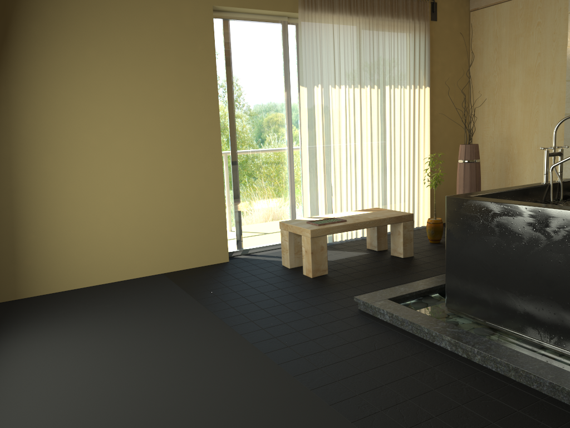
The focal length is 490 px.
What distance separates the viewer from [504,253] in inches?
106

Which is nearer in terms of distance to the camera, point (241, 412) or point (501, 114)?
point (241, 412)

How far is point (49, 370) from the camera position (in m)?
2.59

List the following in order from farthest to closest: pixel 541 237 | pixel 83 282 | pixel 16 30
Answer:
pixel 83 282 > pixel 16 30 > pixel 541 237

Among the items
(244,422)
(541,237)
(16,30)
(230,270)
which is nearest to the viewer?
(244,422)

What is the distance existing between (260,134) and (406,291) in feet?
7.48

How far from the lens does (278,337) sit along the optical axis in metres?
2.88

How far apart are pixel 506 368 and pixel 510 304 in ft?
1.58

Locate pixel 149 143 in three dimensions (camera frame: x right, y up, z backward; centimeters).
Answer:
(-115, 53, -419)

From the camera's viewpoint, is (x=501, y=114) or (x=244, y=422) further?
(x=501, y=114)

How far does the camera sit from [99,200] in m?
4.04

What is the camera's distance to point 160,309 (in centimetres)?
346

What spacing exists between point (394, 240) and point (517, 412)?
259 centimetres

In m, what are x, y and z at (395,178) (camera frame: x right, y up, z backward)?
(1.24, 0.32, -5.53)

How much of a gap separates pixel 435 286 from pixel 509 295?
29.8 inches

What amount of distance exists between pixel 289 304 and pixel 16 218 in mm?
2178

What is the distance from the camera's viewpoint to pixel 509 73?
5533 mm

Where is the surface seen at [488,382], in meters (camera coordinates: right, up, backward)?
(0.93, -0.81, -2.26)

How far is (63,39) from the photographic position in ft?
12.4

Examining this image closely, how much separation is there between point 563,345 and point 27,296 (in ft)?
12.0

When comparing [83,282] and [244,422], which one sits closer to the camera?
[244,422]

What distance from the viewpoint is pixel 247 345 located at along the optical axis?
9.13 feet

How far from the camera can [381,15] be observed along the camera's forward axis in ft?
17.1
